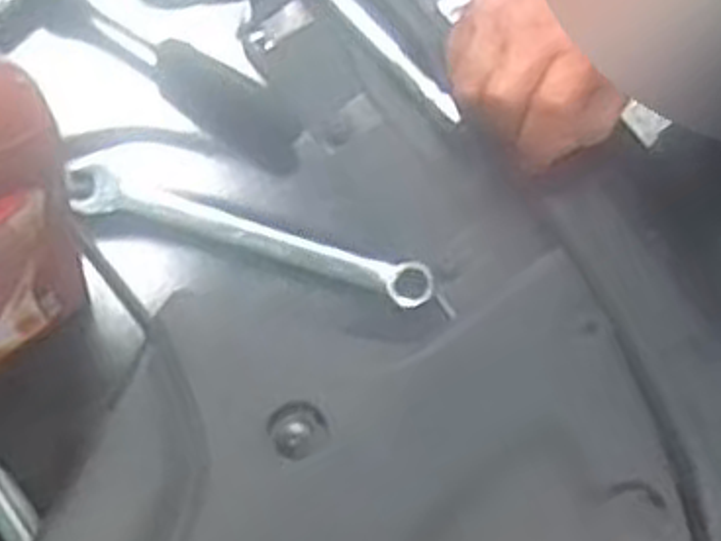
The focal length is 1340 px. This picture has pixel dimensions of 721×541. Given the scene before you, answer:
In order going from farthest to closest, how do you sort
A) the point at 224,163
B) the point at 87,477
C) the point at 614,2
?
the point at 614,2 → the point at 224,163 → the point at 87,477

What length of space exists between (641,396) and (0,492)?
0.329 m

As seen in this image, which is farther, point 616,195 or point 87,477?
point 616,195

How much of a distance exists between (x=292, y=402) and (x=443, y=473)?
3.28 inches

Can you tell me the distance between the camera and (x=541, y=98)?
2.348ft

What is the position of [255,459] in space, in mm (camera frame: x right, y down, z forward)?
(-52, 93, 657)

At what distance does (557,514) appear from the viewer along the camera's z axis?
0.670 meters

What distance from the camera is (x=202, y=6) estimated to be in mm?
788

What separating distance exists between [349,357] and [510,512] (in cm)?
11.2

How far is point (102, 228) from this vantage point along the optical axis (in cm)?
71.6

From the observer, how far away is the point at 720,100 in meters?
1.231

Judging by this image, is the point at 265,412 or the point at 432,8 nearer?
the point at 265,412

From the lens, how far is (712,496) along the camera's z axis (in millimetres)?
679

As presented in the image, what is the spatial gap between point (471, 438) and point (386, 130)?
0.186 metres

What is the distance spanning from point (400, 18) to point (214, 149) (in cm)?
13.9

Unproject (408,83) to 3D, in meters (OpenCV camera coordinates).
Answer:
(0.027, -0.106, 0.767)

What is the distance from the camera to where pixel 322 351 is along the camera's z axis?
68.6 centimetres

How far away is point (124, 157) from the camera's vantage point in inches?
29.10

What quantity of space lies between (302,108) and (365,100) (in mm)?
36

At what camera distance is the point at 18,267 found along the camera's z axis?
605 millimetres

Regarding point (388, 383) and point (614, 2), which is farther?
point (614, 2)

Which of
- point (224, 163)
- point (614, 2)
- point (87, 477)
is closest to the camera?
point (87, 477)

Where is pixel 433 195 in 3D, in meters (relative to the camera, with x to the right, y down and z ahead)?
(0.040, -0.042, 0.751)
